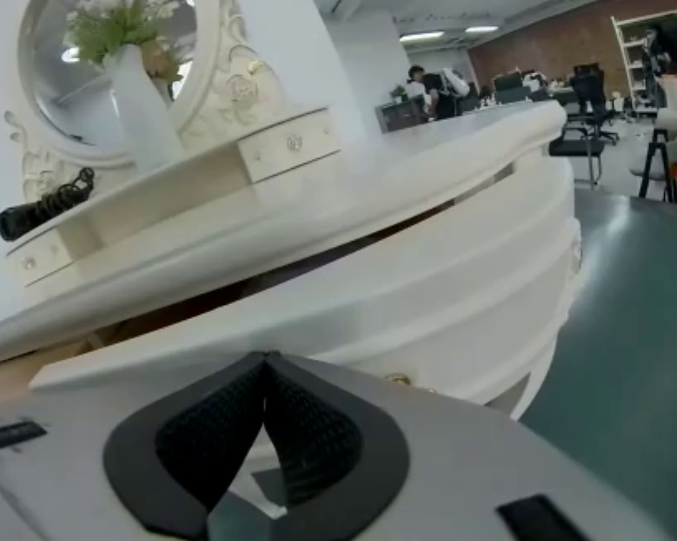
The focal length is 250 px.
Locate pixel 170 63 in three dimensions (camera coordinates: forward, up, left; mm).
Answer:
(321, 419, 319)

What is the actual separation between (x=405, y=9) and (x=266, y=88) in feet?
15.768

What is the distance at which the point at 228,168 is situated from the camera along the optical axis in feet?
1.352

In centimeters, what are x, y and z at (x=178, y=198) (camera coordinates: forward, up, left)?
(39.8, 13.4, 30.2)

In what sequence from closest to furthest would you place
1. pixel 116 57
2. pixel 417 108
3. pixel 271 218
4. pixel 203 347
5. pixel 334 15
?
pixel 203 347 < pixel 271 218 < pixel 116 57 < pixel 334 15 < pixel 417 108

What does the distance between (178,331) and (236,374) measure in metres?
0.042

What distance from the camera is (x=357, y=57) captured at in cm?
301.5

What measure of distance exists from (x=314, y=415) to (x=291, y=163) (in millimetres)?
376

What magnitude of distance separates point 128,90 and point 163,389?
466 mm

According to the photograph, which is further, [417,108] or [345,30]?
[417,108]

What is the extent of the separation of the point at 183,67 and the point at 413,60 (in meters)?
4.877

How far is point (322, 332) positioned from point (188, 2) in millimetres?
663

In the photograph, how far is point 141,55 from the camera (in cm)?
24.3

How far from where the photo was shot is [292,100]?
44.0 centimetres

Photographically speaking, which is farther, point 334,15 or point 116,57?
point 334,15

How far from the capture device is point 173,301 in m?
0.125

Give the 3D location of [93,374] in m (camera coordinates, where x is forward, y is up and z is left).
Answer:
(0.093, -0.065, 0.126)

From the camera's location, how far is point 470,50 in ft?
13.030

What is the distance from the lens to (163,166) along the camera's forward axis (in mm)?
311

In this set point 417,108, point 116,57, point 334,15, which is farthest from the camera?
point 417,108

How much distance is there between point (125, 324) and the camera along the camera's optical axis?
13.2 cm

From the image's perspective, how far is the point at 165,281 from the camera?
0.115 metres

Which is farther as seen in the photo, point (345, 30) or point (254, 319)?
point (345, 30)
